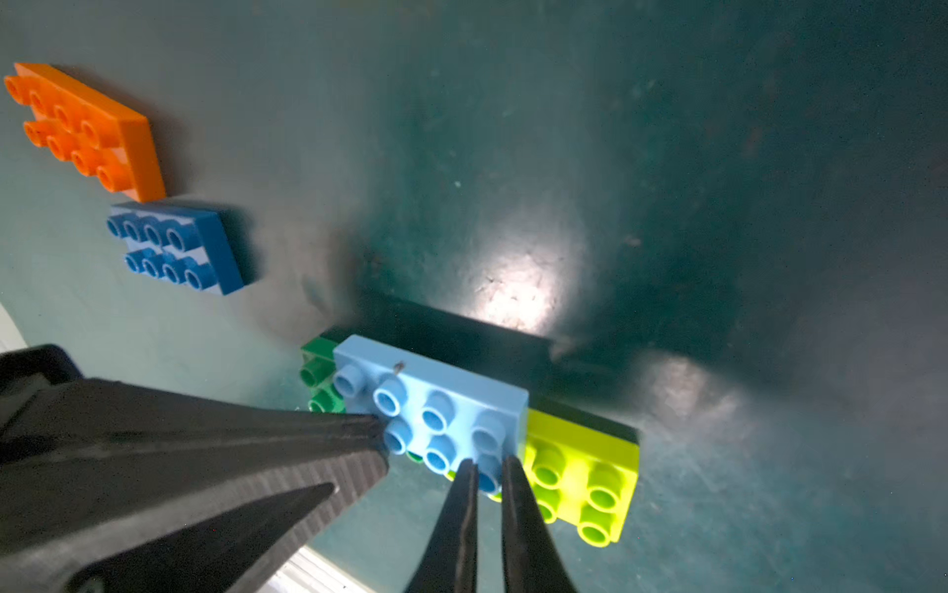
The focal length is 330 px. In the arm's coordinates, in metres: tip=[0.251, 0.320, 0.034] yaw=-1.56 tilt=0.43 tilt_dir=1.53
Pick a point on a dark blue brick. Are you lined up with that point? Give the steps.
Dark blue brick: at (174, 246)
Where the gripper would land: (478, 481)
Offset right in the picture ≈ -0.137 m
Offset up in the picture ≈ 0.045 m
Picture right, in the arm's axes = (cos(yaw), sin(yaw)) = (cos(-1.56), sin(-1.56)) = (0.011, -1.000)
Picture up, in the arm's axes = (-sin(yaw), cos(yaw)) = (1.000, 0.011)
Move = offset right * picture right + offset up * picture up = -0.137 * (0.011, -1.000) + 0.045 * (1.000, 0.011) = (0.043, 0.137) m
New position = tip + move = (0.251, 0.320) + (0.043, 0.137) = (0.294, 0.457) m
Length of the move = sqrt(0.043^2 + 0.137^2) = 0.144 m
Lined up (within 0.02 m)? 0.144 >= 0.02, so no
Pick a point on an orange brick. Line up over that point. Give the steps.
Orange brick: at (87, 128)
Where the gripper would land: (478, 481)
Offset right in the picture ≈ -0.176 m
Offset up in the picture ≈ 0.084 m
Picture right, in the arm's axes = (cos(yaw), sin(yaw)) = (cos(-1.56), sin(-1.56)) = (0.011, -1.000)
Picture up, in the arm's axes = (-sin(yaw), cos(yaw)) = (1.000, 0.011)
Move = offset right * picture right + offset up * picture up = -0.176 * (0.011, -1.000) + 0.084 * (1.000, 0.011) = (0.082, 0.177) m
New position = tip + move = (0.251, 0.320) + (0.082, 0.177) = (0.333, 0.497) m
Length of the move = sqrt(0.082^2 + 0.177^2) = 0.195 m
Lined up before the move (within 0.02 m)? 0.195 >= 0.02, so no
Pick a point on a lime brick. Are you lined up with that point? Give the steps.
Lime brick: at (580, 472)
Where the gripper would land: (478, 481)
Offset right in the picture ≈ 0.026 m
Offset up in the picture ≈ 0.003 m
Picture right, in the arm's axes = (cos(yaw), sin(yaw)) = (cos(-1.56), sin(-1.56)) = (0.011, -1.000)
Picture up, in the arm's axes = (-sin(yaw), cos(yaw)) = (1.000, 0.011)
Move = offset right * picture right + offset up * picture up = 0.026 * (0.011, -1.000) + 0.003 * (1.000, 0.011) = (0.003, -0.026) m
New position = tip + move = (0.251, 0.320) + (0.003, -0.026) = (0.254, 0.294) m
Length of the move = sqrt(0.003^2 + (-0.026)^2) = 0.026 m
Lined up (within 0.02 m)? 0.026 >= 0.02, so no
